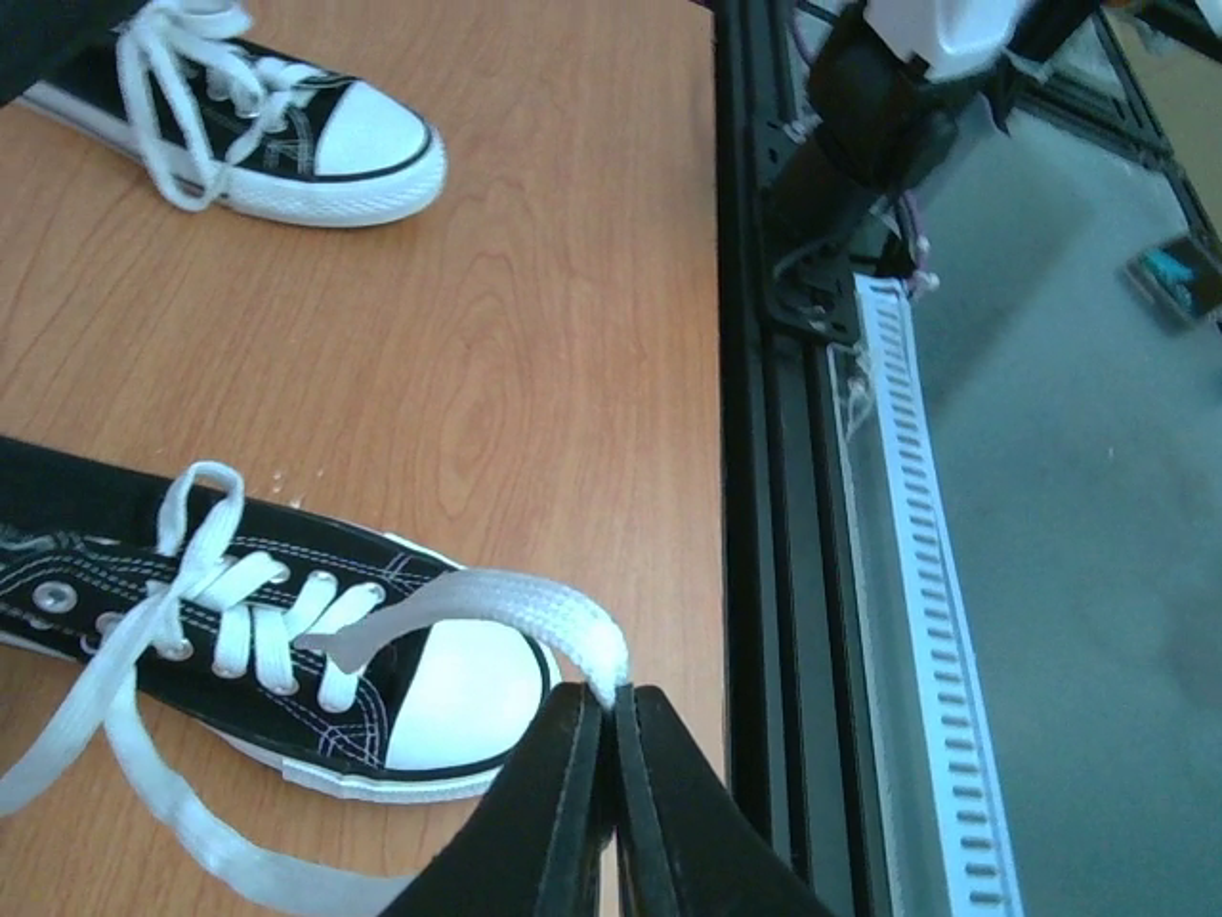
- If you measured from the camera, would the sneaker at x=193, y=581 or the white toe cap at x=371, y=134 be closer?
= sneaker
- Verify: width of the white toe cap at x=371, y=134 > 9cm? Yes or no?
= no
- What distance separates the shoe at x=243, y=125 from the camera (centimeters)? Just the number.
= 34.5
